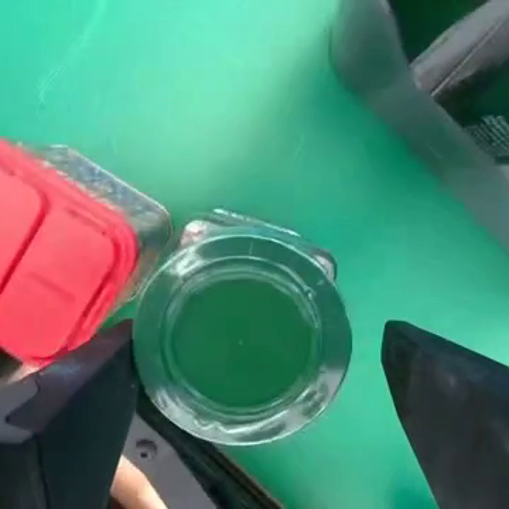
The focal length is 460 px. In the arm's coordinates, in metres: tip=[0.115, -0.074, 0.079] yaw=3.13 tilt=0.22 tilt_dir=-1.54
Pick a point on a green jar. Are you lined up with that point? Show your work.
Green jar: at (241, 337)
Spot straight below the gripper: (250, 338)
Gap right in the image ≈ -0.003 m
Gap up in the image ≈ 0.003 m
Image right, in the arm's axes = (cos(yaw), sin(yaw)) = (cos(3.13), sin(3.13)) = (-1.000, 0.012)
Image up, in the arm's axes = (-sin(yaw), cos(yaw)) = (-0.012, -1.000)
Move = gap right · image right + gap up · image up = -0.003 · (-1.000, 0.012) + 0.003 · (-0.012, -1.000) = (0.003, -0.003) m
Goal = tip + move = (0.115, -0.074) + (0.003, -0.003) = (0.118, -0.077) m
Distance to move = √(0.003² + (-0.003)²) = 0.004 m
Lined up (within 0.02 m)? 0.004 < 0.02, so yes
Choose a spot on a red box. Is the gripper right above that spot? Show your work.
Red box: at (6, 255)
Spot straight below the gripper: (250, 338)
Gap right in the image ≈ -0.062 m
Gap up in the image ≈ 0.018 m
Image right, in the arm's axes = (cos(yaw), sin(yaw)) = (cos(3.13), sin(3.13)) = (-1.000, 0.012)
Image up, in the arm's axes = (-sin(yaw), cos(yaw)) = (-0.012, -1.000)
Move = gap right · image right + gap up · image up = -0.062 · (-1.000, 0.012) + 0.018 · (-0.012, -1.000) = (0.062, -0.019) m
Goal = tip + move = (0.115, -0.074) + (0.062, -0.019) = (0.177, -0.093) m
Distance to move = √(0.062² + (-0.019)²) = 0.065 m
Lined up (within 0.02 m)? 0.065 ≥ 0.02, so no
